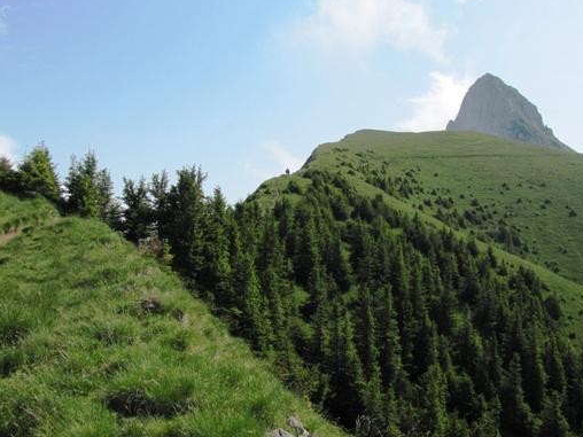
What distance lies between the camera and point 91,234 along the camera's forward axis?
21.0 m

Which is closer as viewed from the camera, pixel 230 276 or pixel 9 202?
pixel 9 202

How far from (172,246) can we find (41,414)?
46.6 metres

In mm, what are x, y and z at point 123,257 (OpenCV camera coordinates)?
(-6454, 1484, 16066)

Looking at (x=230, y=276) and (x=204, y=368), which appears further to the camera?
(x=230, y=276)

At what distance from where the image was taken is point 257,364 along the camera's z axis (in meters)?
9.85

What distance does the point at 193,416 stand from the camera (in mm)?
6109

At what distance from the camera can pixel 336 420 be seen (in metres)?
11.8

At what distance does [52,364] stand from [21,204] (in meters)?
31.3

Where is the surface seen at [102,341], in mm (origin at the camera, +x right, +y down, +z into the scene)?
(-3839, 2493, 8620)

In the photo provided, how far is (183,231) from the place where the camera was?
52.3 metres

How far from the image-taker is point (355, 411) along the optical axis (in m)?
68.7

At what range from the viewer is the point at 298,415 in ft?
25.9

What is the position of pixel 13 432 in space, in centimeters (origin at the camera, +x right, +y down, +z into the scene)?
(-396, 305, 616)

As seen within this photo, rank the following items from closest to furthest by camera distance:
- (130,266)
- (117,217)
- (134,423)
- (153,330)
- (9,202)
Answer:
(134,423), (153,330), (130,266), (9,202), (117,217)

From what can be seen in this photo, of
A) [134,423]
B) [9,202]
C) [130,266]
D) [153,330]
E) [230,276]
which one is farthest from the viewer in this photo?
[230,276]

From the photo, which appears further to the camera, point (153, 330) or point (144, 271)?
point (144, 271)

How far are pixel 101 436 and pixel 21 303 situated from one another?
7.43 metres

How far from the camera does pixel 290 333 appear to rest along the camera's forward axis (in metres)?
79.5

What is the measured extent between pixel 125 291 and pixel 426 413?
76.8 metres

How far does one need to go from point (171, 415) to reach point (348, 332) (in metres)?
76.9

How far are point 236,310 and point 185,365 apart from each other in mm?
48815

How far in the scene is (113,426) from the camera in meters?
5.93
